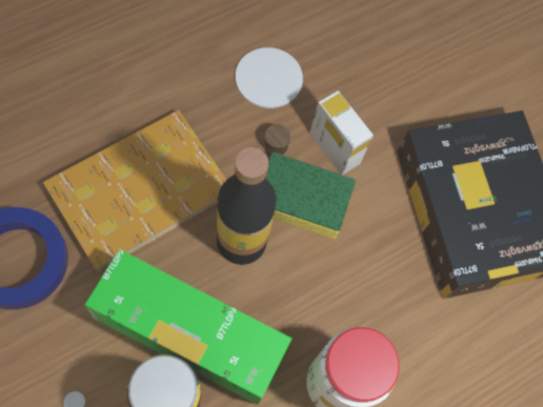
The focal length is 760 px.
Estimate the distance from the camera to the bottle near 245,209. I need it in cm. approximately 74.6 cm
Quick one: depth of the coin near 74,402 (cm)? approximately 82.4 cm
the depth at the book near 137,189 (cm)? approximately 90.1 cm
